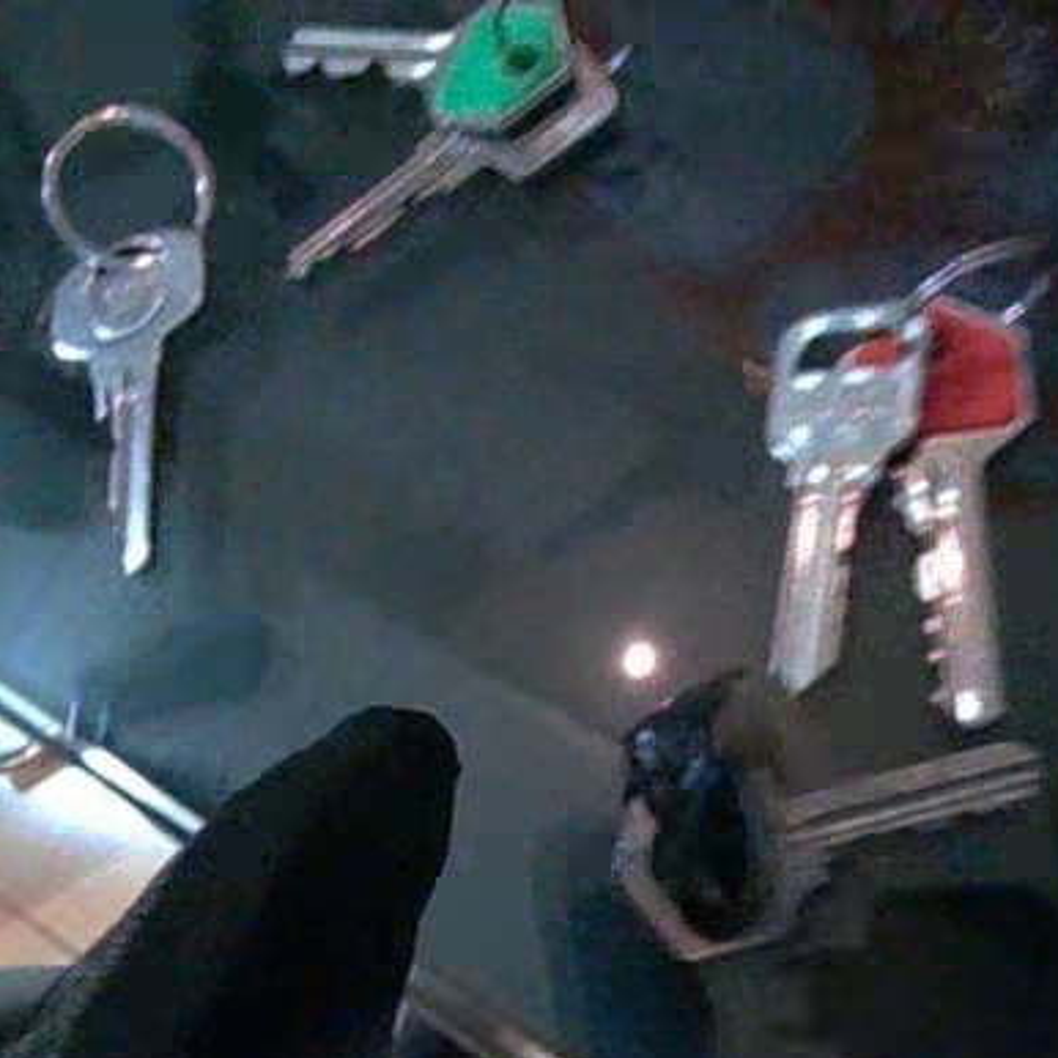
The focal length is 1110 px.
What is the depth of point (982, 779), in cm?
12.2
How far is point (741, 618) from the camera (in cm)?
13.5
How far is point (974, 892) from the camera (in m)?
0.121
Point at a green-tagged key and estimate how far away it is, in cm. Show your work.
Position in the image: (508, 61)
Edge pixels: (439, 67), (571, 67)
Apparent span = 571 − 439 = 132 px
Real span ≈ 2.0 cm
Distance = focal length × real span / apparent span = 1110 × 2.0 / 132 = 16.8 cm
